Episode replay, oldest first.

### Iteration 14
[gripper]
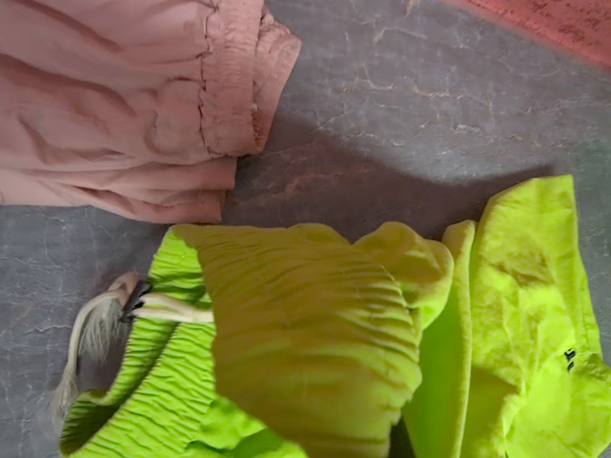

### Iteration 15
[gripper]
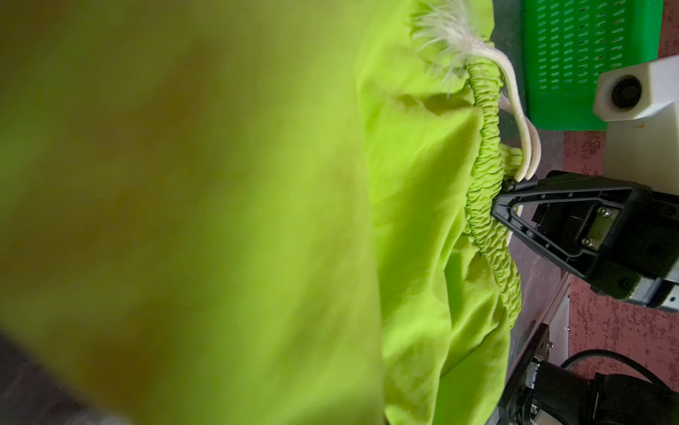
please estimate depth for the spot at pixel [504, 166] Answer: It's about 16.8 cm away.
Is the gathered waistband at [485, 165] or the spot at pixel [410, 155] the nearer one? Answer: The spot at pixel [410, 155] is nearer the lens.
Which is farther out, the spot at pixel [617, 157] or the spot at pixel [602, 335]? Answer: My answer is the spot at pixel [602, 335].
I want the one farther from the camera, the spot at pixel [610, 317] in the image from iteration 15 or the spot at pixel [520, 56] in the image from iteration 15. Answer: The spot at pixel [610, 317] in the image from iteration 15 is the more distant one.
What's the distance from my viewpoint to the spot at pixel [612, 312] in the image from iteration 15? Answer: Its depth is about 52.3 cm.
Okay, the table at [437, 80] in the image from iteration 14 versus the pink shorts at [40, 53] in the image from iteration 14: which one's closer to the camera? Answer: I'd say the pink shorts.
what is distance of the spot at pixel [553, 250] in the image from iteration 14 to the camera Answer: Roughly 36.3 cm from the viewpoint.
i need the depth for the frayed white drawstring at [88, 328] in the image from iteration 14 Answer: It's about 27.2 cm away.
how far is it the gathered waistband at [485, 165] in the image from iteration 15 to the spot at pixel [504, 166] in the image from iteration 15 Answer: Around 2.7 cm.
